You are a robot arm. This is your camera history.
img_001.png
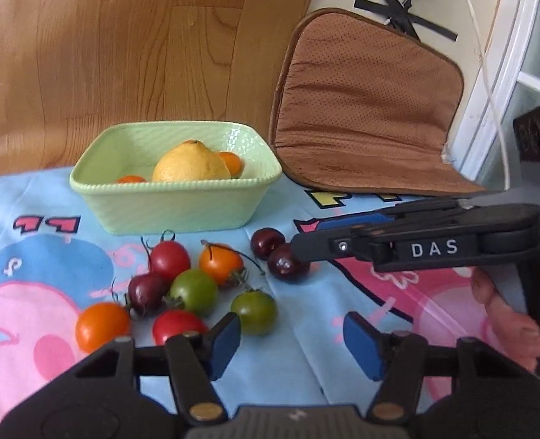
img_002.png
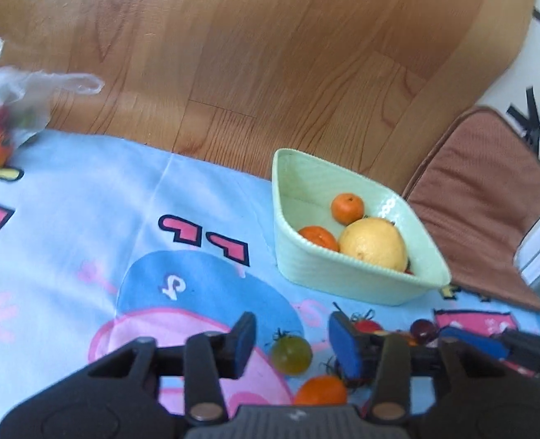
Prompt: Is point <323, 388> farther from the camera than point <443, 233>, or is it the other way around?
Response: point <443, 233>

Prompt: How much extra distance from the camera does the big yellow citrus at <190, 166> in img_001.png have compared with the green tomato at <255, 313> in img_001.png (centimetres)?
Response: 7 centimetres

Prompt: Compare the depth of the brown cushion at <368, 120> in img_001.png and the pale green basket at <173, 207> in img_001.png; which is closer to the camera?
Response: the pale green basket

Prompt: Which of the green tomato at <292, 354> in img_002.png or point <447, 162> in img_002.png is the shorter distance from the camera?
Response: the green tomato at <292, 354> in img_002.png

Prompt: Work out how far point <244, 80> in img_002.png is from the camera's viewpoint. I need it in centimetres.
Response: 34 centimetres

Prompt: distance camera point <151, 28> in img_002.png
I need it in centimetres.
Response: 29 centimetres

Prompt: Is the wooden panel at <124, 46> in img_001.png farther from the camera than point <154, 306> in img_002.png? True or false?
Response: true

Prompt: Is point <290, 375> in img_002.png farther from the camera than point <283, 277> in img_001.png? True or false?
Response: false

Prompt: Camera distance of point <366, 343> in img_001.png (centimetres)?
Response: 10 centimetres

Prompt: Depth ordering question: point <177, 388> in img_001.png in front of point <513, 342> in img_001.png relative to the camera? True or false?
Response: true

